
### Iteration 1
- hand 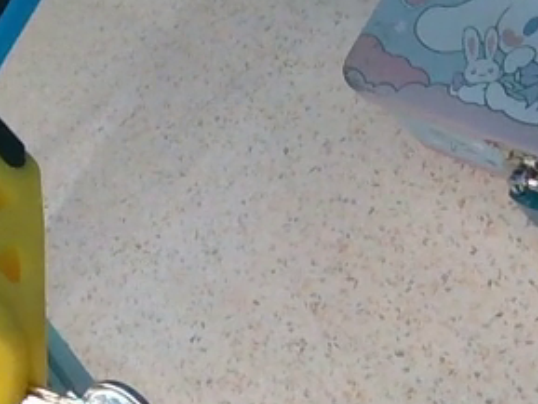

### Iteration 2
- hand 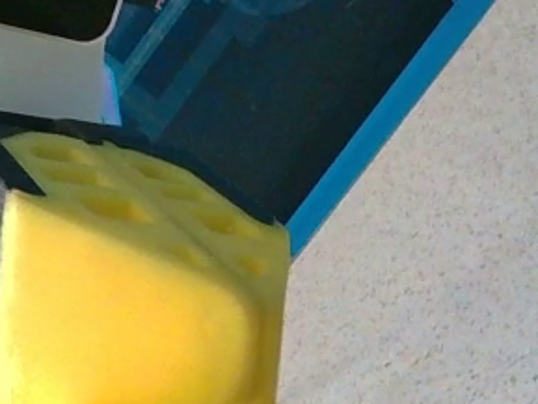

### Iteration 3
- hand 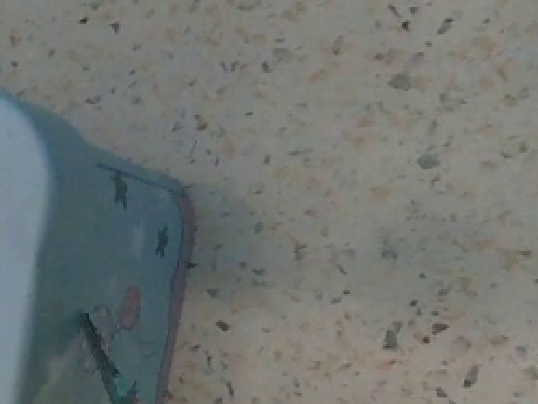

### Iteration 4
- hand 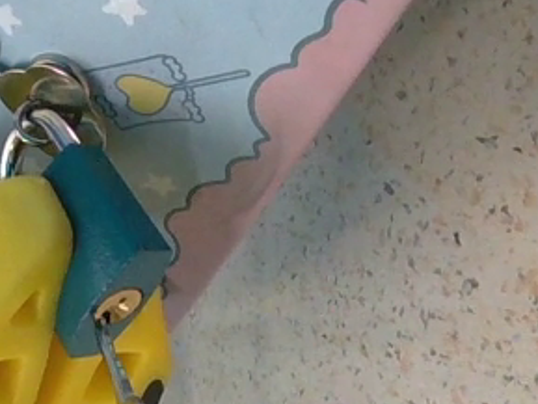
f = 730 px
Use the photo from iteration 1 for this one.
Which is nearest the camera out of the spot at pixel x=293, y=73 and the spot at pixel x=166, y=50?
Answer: spot at pixel x=293, y=73
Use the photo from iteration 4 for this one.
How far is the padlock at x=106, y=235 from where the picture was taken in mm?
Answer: 104
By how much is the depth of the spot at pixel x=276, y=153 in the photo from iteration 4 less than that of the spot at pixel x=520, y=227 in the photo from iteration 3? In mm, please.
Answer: 32
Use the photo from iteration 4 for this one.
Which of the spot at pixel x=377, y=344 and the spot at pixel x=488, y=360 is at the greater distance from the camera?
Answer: spot at pixel x=377, y=344
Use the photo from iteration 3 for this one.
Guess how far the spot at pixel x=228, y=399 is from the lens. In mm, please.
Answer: 157
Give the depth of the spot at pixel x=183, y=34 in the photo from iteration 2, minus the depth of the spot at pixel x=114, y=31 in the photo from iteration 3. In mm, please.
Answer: 570
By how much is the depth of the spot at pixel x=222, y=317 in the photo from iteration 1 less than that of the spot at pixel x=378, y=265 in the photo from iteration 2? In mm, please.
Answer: 213
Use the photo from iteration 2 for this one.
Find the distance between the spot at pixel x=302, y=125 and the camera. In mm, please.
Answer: 808
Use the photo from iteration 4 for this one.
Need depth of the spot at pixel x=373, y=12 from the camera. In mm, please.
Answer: 100
